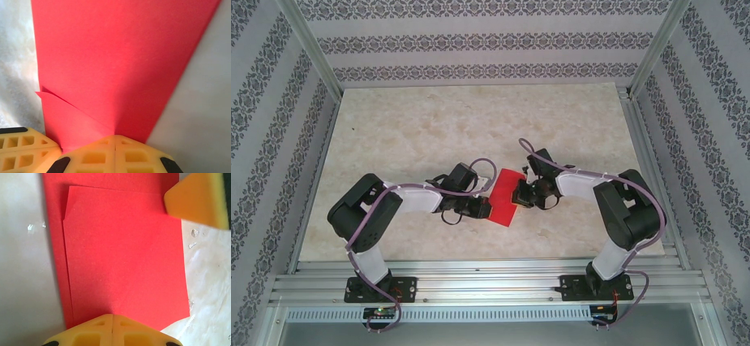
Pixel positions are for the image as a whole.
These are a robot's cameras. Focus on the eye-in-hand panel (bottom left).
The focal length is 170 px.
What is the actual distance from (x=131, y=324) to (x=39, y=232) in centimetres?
5.6

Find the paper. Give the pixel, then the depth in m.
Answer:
(122, 254), 0.097 m

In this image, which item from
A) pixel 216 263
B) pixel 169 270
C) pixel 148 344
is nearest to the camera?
pixel 148 344

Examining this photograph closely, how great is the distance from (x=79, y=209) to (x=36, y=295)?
43 mm

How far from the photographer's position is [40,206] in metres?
0.071

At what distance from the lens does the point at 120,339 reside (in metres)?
0.065

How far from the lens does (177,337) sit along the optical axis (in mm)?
134

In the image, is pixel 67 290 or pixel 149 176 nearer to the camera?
pixel 67 290

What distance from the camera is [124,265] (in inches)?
3.87

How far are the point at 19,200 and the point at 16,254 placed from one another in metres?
0.021

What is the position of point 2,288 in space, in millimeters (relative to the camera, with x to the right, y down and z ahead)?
(-43, 11, 65)

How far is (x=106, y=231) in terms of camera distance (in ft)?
0.295

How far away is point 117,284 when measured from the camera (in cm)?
9.7

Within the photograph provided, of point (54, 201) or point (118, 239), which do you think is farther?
point (118, 239)

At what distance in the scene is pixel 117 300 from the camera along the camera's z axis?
97mm

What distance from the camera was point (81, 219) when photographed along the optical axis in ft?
0.267

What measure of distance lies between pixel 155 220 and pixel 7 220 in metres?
0.081

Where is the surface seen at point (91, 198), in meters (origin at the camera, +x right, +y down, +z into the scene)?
(-0.012, -0.030, 0.084)
